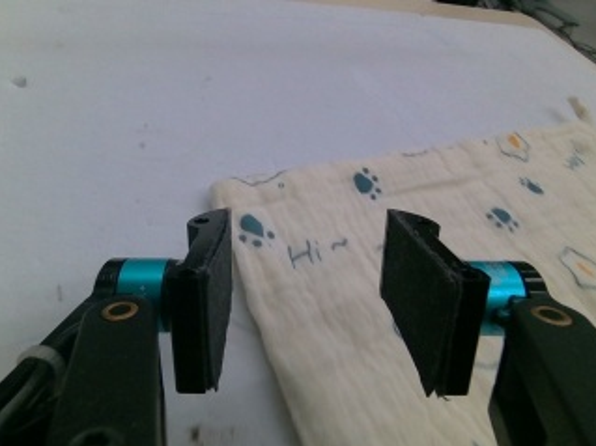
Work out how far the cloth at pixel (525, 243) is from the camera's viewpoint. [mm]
212
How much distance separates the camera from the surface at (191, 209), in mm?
152
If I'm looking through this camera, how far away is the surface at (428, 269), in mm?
83
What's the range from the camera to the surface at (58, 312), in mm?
113
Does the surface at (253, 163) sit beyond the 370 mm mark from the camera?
nope
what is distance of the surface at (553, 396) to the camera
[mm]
57
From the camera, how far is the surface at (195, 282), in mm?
72
